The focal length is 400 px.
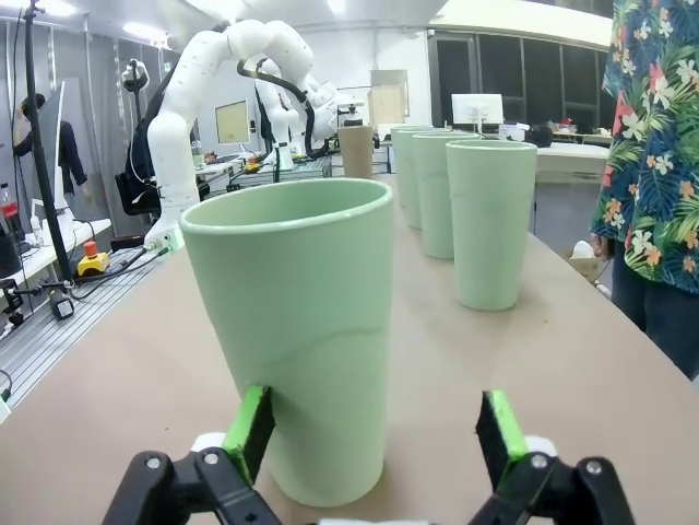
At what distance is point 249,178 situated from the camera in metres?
2.504

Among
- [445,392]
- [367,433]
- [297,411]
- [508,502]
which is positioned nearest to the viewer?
[508,502]

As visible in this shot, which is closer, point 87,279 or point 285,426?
point 285,426

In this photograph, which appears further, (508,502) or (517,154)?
(517,154)

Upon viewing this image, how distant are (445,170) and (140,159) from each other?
114.10 inches

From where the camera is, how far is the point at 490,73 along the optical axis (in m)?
5.076

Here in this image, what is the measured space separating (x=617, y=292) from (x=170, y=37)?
6.233 metres

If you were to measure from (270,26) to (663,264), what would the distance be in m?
1.080

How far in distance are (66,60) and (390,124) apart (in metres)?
3.784

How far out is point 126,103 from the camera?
4.325 m

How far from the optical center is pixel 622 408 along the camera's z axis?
22.7 centimetres

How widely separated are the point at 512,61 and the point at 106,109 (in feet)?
18.879

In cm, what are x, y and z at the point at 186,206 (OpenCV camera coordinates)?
(-44.1, -19.1, 98.3)

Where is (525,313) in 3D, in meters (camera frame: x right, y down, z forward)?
(0.178, 0.036, 0.365)

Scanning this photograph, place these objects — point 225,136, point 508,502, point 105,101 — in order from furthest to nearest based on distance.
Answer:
point 105,101 > point 225,136 > point 508,502

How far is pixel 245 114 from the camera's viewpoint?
3.229 m

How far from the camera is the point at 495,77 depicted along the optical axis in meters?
5.093

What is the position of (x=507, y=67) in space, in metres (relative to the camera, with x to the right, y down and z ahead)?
(2.393, -3.172, 5.005)

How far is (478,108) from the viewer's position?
15.397 feet

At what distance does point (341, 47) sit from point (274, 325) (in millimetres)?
6072

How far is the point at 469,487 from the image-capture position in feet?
0.647

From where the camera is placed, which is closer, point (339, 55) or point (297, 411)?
point (297, 411)

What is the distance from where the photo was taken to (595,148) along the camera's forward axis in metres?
2.015
